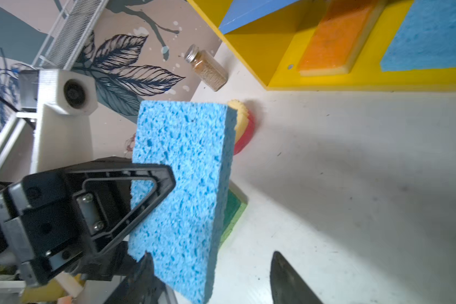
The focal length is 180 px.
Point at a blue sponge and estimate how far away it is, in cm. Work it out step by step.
Location: (184, 132)
Edges: (165, 282), (190, 102)
Apparent size = √((190 - 165)² + (282 - 102)²) = 182 px
Actual size ≈ 12.2 cm
Distance = focal length · actual size / apparent size = 180 · 12.2 / 182 = 12.1 cm
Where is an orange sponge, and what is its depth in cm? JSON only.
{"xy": [344, 27], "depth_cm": 24.0}
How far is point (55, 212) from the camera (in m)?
0.130
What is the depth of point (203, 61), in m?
0.450
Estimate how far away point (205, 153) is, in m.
0.113
